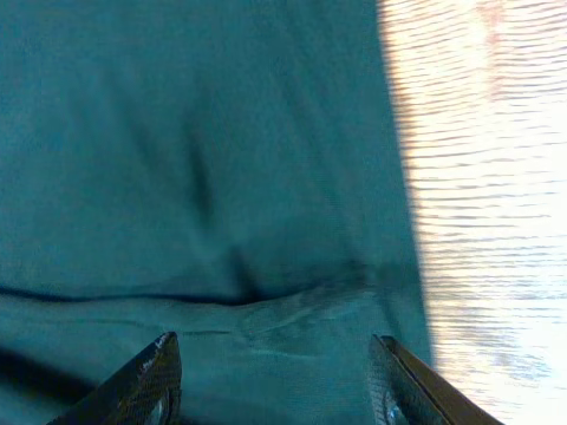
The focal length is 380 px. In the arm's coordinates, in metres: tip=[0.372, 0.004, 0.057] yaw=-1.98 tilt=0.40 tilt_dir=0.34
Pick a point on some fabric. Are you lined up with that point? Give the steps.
Fabric: pixel (157, 175)
Going straight down, the gripper lands at: (329, 272)
Offset right in the picture ≈ -0.082 m
Offset up in the picture ≈ 0.039 m
Picture right, in the arm's axes = (cos(yaw), sin(yaw)) = (cos(-1.98), sin(-1.98)) = (-0.398, -0.917)
Picture up, in the arm's axes = (-sin(yaw), cos(yaw)) = (0.917, -0.398)
Move = offset right * picture right + offset up * picture up = -0.082 * (-0.398, -0.917) + 0.039 * (0.917, -0.398) = (0.068, 0.060) m
Goal = tip + move = (0.372, 0.004) + (0.068, 0.060) = (0.440, 0.064) m
Distance to move = sqrt(0.068^2 + 0.060^2) = 0.091 m
Lined up (within 0.02 m)? 0.091 >= 0.02, so no
